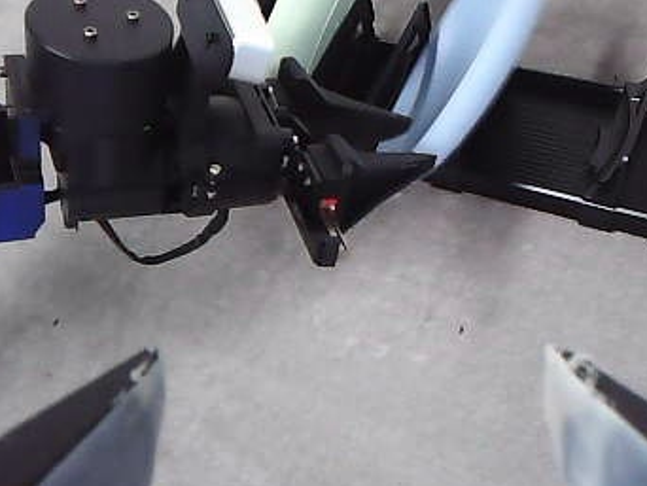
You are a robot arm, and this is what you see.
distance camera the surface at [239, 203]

0.444 metres

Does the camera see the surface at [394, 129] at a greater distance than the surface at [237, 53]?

yes

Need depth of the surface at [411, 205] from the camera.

0.624 metres

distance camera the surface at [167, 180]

0.420 metres

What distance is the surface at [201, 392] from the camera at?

0.585 metres

